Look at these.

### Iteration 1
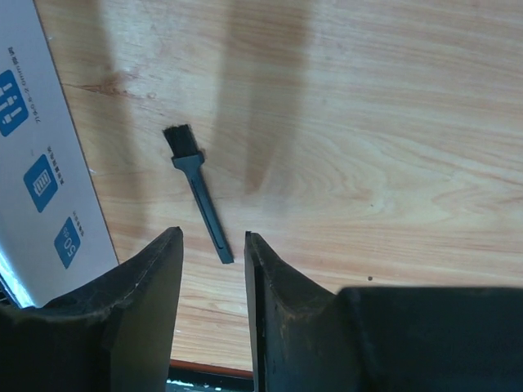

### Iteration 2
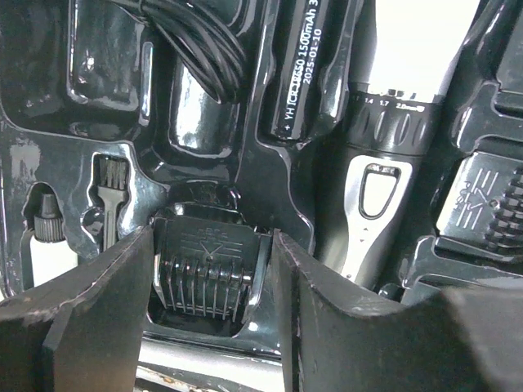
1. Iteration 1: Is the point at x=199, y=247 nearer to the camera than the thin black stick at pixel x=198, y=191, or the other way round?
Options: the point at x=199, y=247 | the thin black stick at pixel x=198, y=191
the thin black stick at pixel x=198, y=191
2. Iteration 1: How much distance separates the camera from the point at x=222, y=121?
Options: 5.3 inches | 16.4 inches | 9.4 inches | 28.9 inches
5.3 inches
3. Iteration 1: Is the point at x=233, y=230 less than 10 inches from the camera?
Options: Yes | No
Yes
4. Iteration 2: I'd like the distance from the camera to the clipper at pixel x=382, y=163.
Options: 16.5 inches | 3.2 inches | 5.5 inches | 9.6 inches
5.5 inches
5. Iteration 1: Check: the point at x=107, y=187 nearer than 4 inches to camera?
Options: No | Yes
No
